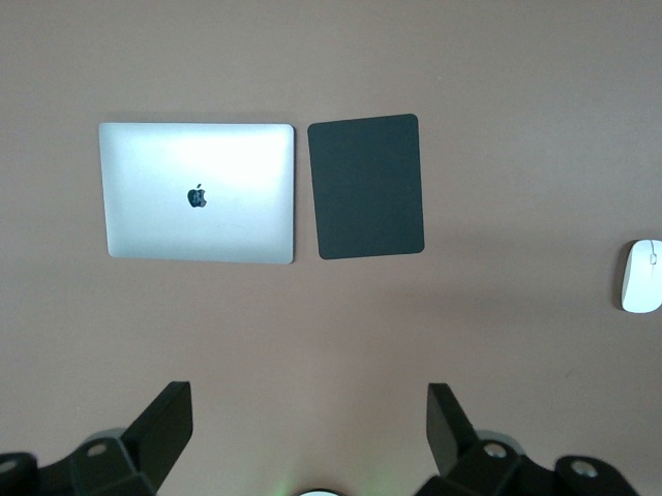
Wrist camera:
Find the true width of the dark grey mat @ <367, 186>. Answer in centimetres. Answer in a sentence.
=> From the image, the width of the dark grey mat @ <367, 186> is estimated at 16 centimetres.
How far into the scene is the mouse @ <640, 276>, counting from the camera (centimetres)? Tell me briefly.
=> The mouse @ <640, 276> appears at a camera distance of 59 centimetres.
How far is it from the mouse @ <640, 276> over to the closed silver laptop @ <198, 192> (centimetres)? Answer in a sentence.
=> The segment joining the mouse @ <640, 276> and the closed silver laptop @ <198, 192> has a length of 68 centimetres.
